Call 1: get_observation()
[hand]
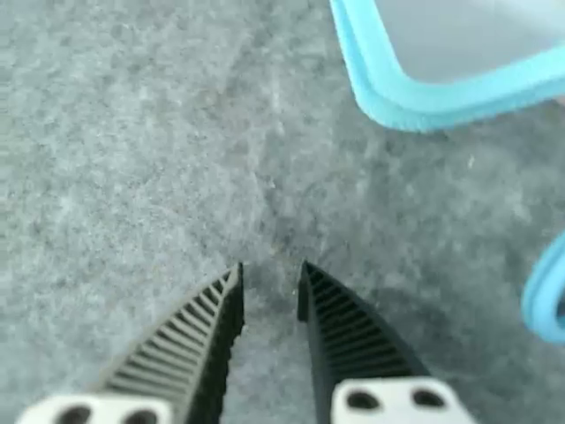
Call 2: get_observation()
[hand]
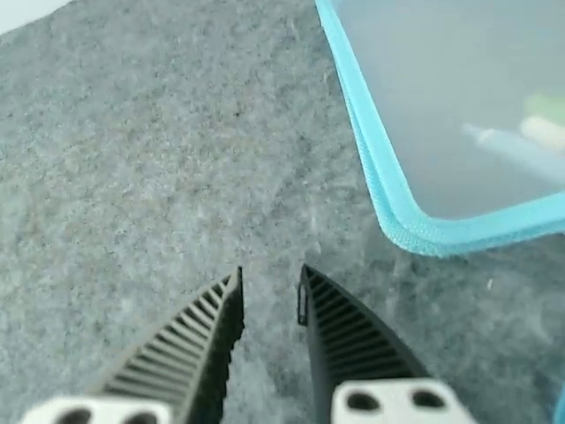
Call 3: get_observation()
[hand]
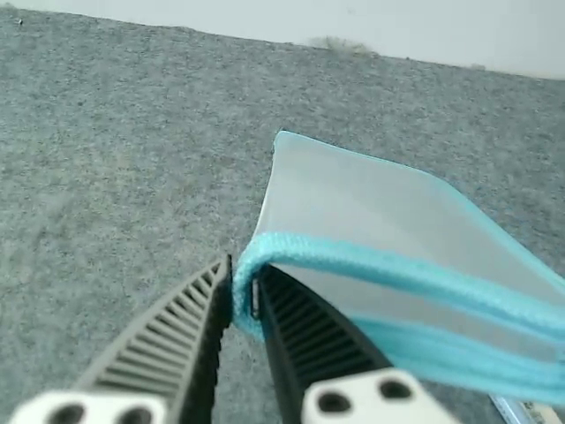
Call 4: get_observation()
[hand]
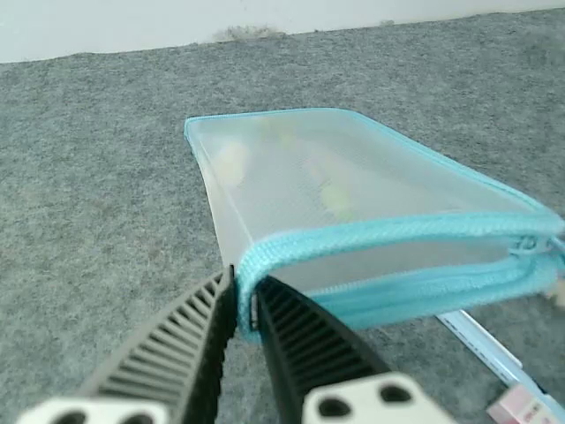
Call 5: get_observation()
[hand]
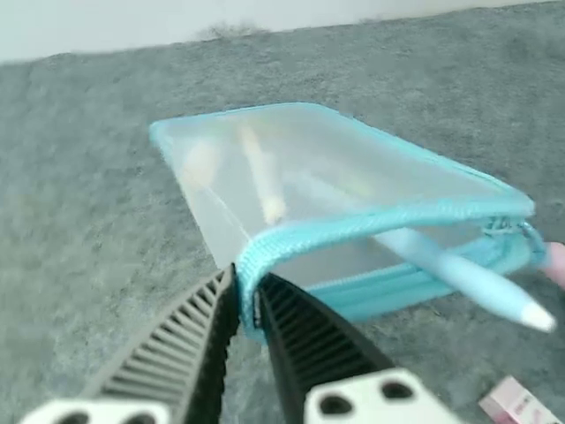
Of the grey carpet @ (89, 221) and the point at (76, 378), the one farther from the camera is the grey carpet @ (89, 221).
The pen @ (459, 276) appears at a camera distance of 14 cm.
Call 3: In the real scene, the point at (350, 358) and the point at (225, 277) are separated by 5 cm, point to point.
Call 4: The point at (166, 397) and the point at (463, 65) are 40 cm apart.
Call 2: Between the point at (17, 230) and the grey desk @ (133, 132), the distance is 10 cm.
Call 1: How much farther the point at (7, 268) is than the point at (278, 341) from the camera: 4 cm.
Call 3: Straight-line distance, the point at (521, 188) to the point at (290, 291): 30 cm.
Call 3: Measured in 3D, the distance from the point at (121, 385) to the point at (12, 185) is 28 cm.
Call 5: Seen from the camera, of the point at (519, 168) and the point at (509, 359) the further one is the point at (519, 168).
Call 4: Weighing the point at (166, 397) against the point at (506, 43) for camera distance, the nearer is the point at (166, 397).
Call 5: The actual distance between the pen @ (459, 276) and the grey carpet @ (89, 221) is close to 24 cm.
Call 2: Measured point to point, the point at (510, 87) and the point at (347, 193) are 10 cm apart.
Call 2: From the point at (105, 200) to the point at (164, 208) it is 5 cm.
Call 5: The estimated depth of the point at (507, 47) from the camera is 40 cm.
